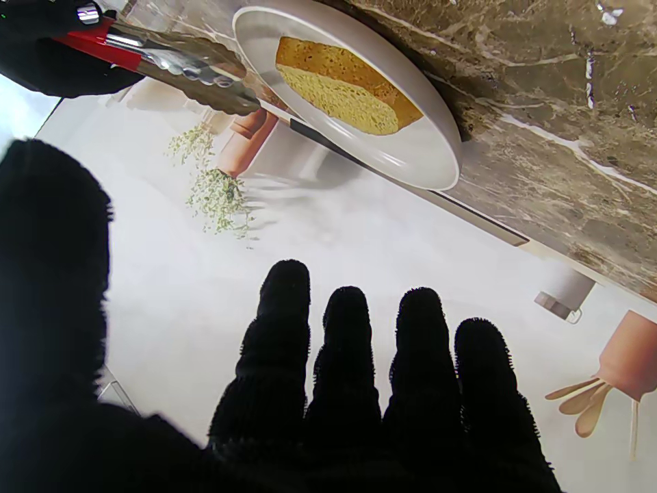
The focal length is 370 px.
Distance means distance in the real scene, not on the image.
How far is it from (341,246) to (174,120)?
52.3cm

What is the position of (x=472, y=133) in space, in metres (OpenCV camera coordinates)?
(0.127, -0.099, 0.332)

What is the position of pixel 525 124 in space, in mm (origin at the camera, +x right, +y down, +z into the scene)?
(142, -88, 272)

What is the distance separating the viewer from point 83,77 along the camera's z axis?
36.4 cm

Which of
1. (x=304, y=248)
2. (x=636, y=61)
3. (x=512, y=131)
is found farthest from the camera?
(x=304, y=248)

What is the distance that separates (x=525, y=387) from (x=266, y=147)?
632 millimetres

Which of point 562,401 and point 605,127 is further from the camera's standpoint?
point 562,401

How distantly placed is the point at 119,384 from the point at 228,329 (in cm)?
26.1

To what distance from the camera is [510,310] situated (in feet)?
1.881

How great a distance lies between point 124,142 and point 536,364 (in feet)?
3.206

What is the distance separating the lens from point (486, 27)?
0.695ft

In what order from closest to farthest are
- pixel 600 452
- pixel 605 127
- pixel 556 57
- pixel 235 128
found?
pixel 556 57
pixel 605 127
pixel 600 452
pixel 235 128

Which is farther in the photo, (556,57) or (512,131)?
(512,131)

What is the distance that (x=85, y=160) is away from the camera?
93.2cm

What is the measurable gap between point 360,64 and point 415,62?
4.2cm

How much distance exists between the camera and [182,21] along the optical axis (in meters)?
0.504

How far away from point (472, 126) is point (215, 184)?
59.8cm

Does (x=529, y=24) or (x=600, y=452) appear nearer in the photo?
(x=529, y=24)

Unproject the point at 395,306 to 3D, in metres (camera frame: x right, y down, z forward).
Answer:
(0.113, 0.100, 0.627)

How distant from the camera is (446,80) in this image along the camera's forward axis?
28.1cm

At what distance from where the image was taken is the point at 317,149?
745 millimetres

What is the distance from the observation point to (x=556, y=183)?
32.2 centimetres

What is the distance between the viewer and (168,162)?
0.850 metres
